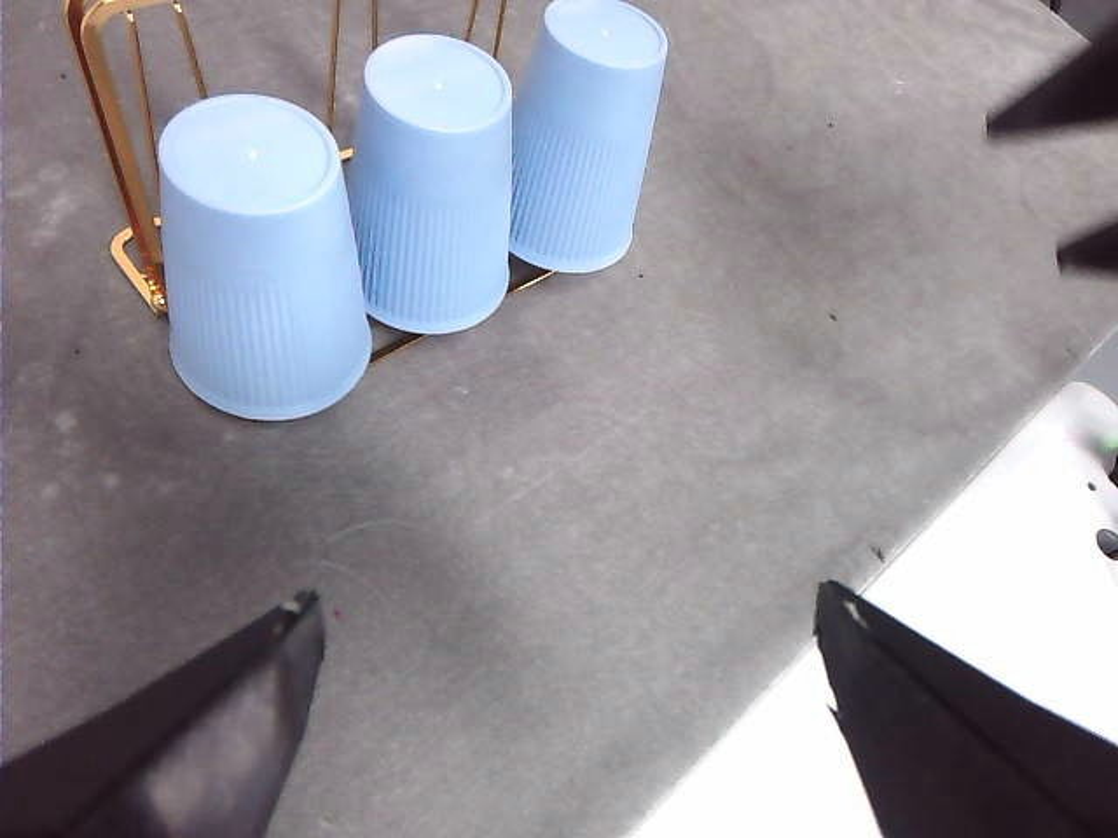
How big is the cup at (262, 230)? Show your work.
Actual size: about 12.8 cm
Edges: (253, 95), (275, 419)
Size in pixels = sqrt((275 - 253)^2 + (419 - 95)^2) = 325 px
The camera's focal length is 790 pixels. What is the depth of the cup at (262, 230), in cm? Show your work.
Depth = focal length * actual size / size in pixels = 790 * 12.8 / 325 = 31.1 cm
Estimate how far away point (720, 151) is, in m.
0.56
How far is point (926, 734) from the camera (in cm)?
8.9
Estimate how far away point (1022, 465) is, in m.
0.48
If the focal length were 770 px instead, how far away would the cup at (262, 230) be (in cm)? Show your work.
Depth = focal length * actual size / size in pixels = 770 * 12.8 / 325 = 30.3 cm
